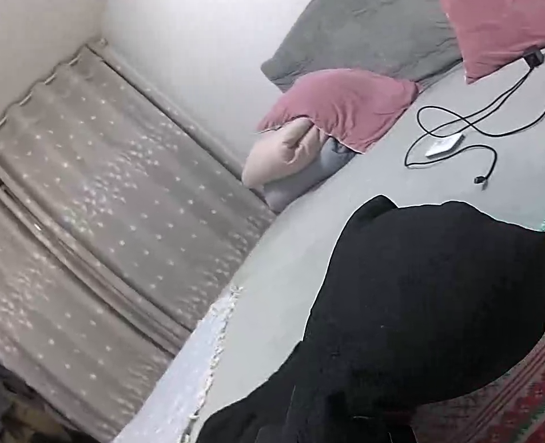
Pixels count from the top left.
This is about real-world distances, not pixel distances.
Question: Work out how far the spot at x=544, y=378 is from the spot at x=486, y=327.
Answer: Around 162 mm.

Question: How far does the camera sit from the spot at x=356, y=111?
Answer: Its depth is about 1348 mm.

Question: I'd like to know the distance between the spot at x=422, y=83 and the white charger at pixel x=442, y=146.
Answer: It comes to 853 mm.

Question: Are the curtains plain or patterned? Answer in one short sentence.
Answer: The curtains are patterned.

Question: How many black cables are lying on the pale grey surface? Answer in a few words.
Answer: One black cable

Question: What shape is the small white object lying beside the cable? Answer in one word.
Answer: Rectangular

